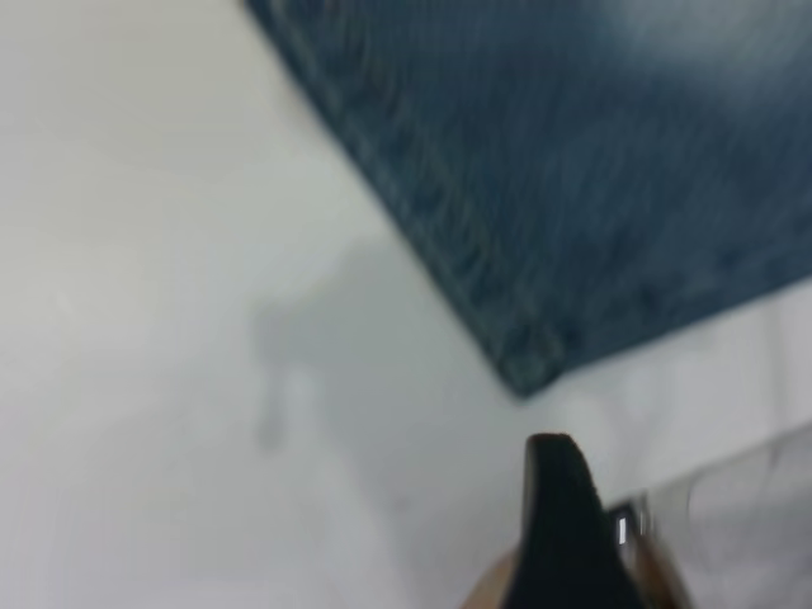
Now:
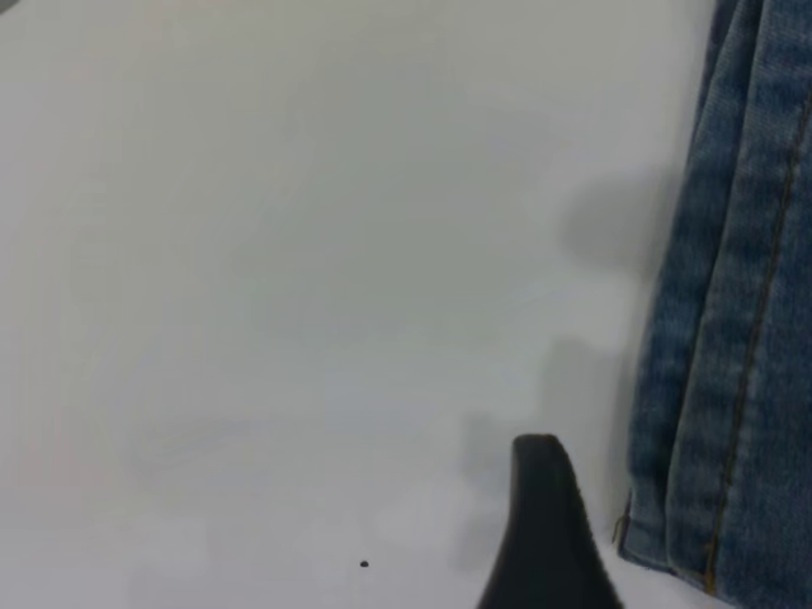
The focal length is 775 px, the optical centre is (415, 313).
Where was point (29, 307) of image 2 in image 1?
out of view
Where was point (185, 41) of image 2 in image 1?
out of view
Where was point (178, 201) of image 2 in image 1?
out of view
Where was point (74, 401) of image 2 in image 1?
out of view
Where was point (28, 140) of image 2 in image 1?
out of view
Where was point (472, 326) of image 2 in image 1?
out of view
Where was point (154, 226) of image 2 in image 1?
out of view
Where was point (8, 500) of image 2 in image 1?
out of view
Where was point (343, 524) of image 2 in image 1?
out of view
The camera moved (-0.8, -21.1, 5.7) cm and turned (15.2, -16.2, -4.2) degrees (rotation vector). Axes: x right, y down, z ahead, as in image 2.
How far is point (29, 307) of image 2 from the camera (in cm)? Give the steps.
In image 1: out of view, so can't triangulate
Depth by eye: about 28.5 cm
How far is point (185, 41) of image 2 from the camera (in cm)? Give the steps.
In image 1: out of view, so can't triangulate
Depth by eye: about 27.0 cm
